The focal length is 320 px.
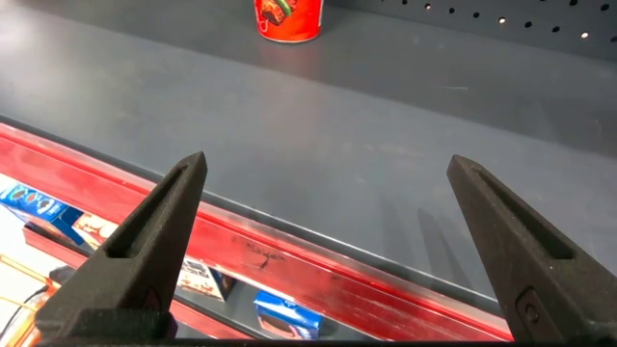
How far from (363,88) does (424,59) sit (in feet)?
0.29

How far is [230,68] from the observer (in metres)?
0.31

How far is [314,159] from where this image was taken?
0.23 m

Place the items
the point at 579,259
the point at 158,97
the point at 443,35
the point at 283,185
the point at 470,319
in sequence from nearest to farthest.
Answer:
the point at 579,259, the point at 470,319, the point at 283,185, the point at 158,97, the point at 443,35

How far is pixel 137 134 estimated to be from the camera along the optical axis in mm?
240

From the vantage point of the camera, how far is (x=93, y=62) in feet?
1.01

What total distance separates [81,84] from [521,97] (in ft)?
1.31

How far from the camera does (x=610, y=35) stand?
13.15 inches

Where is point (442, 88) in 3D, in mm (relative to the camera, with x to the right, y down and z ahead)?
(127, -80, 294)

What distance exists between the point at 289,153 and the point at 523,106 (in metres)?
0.21

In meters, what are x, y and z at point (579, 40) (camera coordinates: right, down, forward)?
(0.301, -0.147, 0.343)

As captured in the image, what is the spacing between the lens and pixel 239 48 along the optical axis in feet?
1.08

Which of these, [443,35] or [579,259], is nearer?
[579,259]

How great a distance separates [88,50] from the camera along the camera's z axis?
32.1 cm

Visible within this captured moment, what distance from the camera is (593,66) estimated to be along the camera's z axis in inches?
12.61

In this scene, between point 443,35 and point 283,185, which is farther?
point 443,35

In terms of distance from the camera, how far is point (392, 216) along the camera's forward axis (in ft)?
0.65

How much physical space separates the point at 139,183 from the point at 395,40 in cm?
30.0

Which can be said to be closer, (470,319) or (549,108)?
(470,319)

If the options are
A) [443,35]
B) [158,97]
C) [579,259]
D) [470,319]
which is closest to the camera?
[579,259]

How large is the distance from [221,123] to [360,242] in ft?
0.47

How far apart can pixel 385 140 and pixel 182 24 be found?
0.28m

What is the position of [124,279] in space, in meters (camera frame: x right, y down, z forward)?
(-0.040, 0.023, 0.068)
